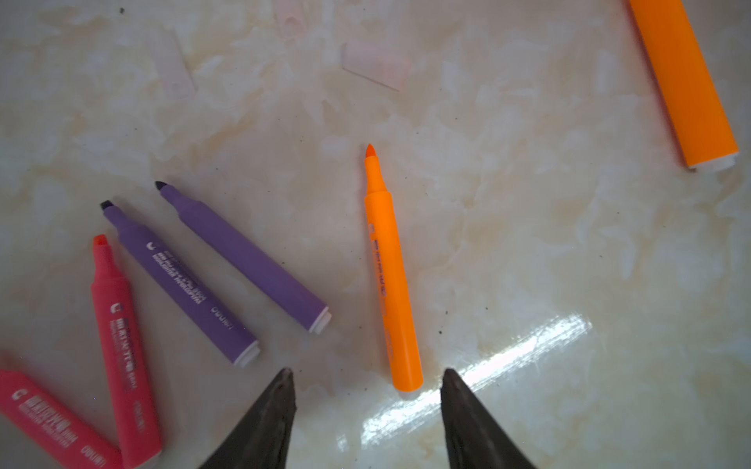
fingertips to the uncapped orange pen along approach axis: 5 centimetres
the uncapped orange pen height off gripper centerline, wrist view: up 1 centimetre
